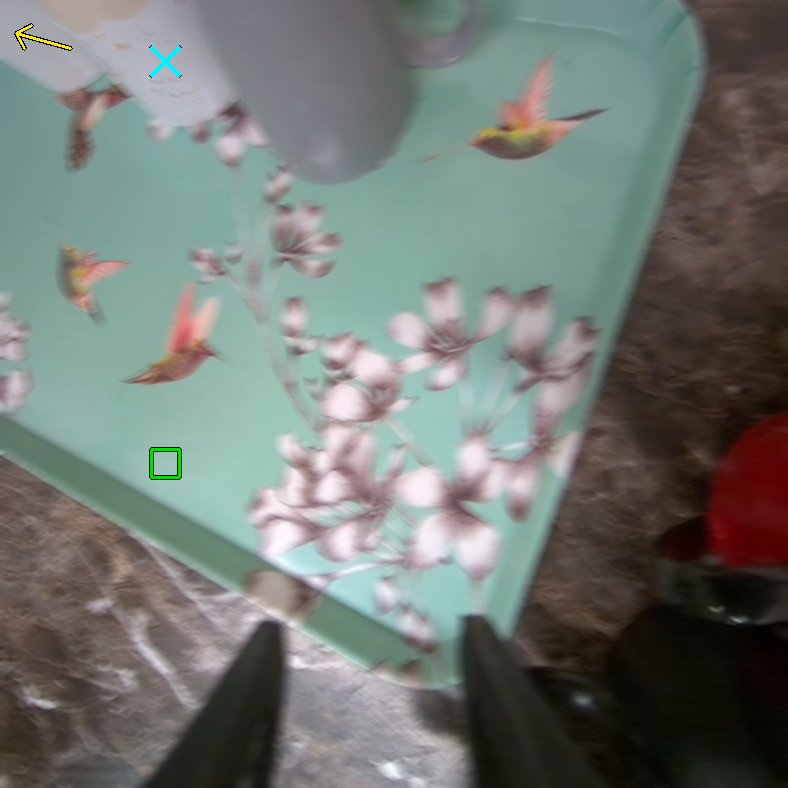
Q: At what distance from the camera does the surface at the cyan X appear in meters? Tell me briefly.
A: I'd say 0.219 meters.
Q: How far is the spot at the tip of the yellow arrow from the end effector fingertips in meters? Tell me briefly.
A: About 0.340 meters straight-line.
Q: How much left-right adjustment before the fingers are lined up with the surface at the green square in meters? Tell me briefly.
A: Probably 0.115 meters to the left.
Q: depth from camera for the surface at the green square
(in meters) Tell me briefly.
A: Depth: 0.250 meters.
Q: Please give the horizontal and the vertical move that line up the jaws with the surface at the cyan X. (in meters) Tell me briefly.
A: It needs 0.100 meters to the left and 0.125 meters up.
